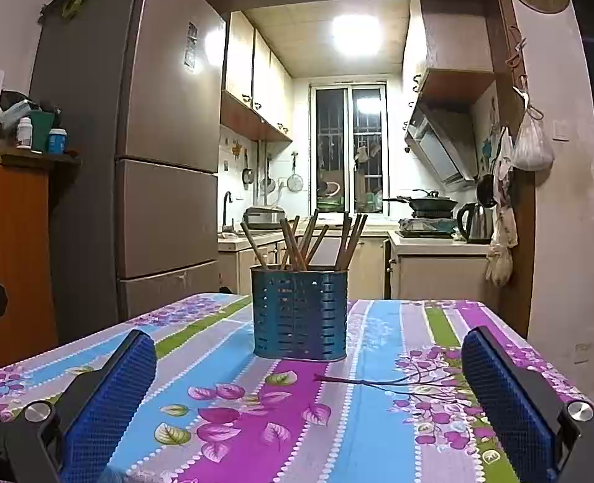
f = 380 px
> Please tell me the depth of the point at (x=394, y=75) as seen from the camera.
3516 mm
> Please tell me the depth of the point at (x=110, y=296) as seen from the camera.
1043 mm
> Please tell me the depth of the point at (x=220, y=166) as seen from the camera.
3017 mm
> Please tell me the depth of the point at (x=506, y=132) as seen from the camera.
1472 mm
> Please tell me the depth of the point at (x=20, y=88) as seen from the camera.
1121 mm
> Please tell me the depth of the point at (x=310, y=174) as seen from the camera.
3784 mm
